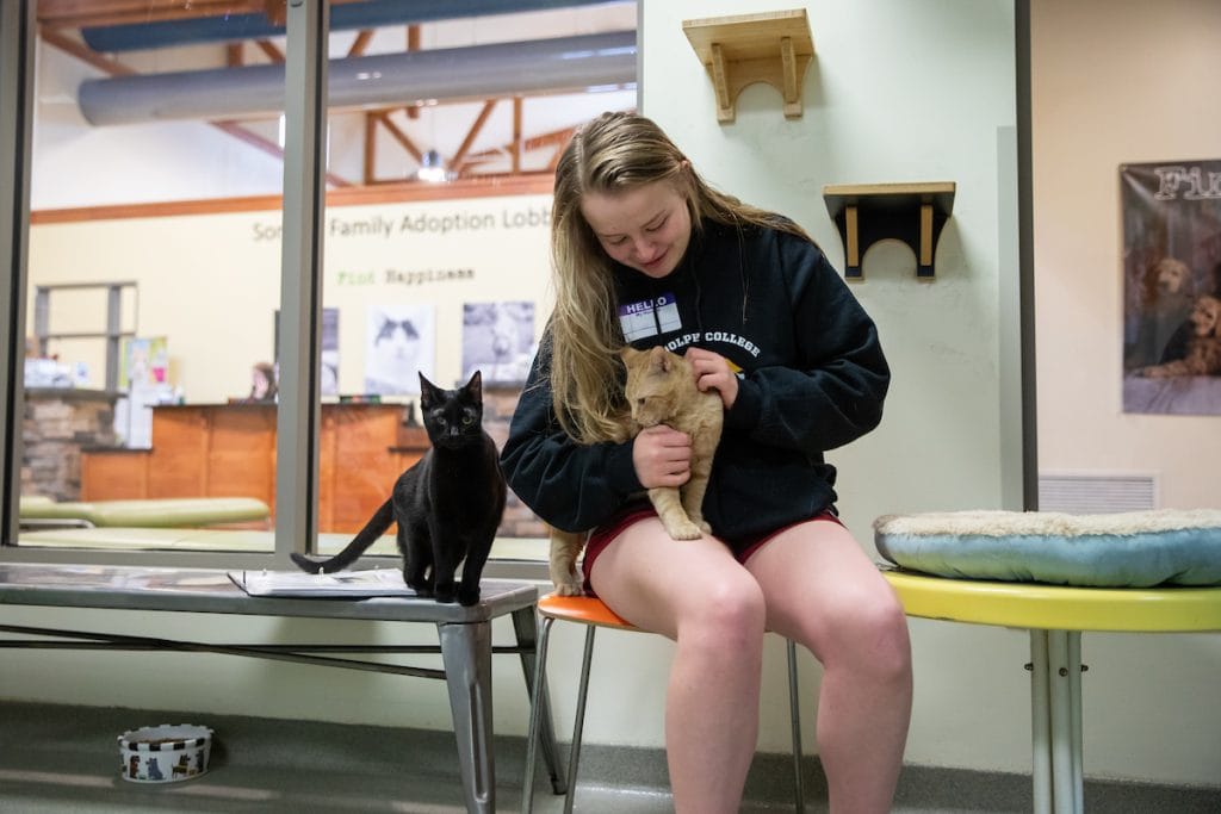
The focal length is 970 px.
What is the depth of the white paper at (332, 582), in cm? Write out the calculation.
Endpoints: (235, 585), (405, 582)
Physical size ≈ 30.6 cm
Size in pixels = √((405 - 235)² + (585 - 582)²) = 170 px
Depth = focal length · physical size / size in pixels = 970 · 30.6 / 170 = 174.6 cm
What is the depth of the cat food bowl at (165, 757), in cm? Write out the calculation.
Endpoints: (119, 756), (212, 751)
Physical size ≈ 19.8 cm
Size in pixels = √((212 - 119)² + (756 - 751)²) = 93 px
Depth = focal length · physical size / size in pixels = 970 · 19.8 / 93 = 206.5 cm
